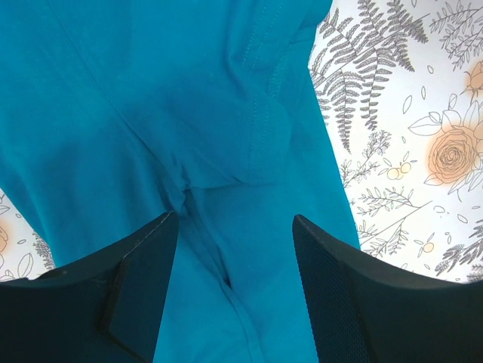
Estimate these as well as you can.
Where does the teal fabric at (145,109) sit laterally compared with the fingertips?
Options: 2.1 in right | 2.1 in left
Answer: 2.1 in left
